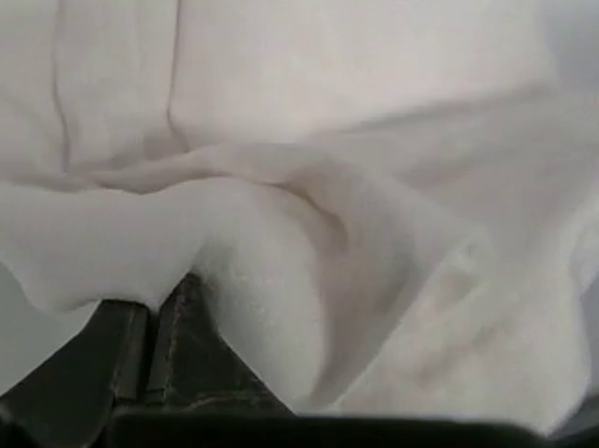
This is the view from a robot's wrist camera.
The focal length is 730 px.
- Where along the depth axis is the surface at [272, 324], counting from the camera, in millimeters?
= 176
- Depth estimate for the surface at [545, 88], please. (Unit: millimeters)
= 297
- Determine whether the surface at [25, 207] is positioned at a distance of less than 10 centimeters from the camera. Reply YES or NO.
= NO
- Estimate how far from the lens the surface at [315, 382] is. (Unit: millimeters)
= 183
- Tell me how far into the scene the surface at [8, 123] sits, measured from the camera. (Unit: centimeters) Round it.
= 21
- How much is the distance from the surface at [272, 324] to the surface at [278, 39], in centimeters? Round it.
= 10
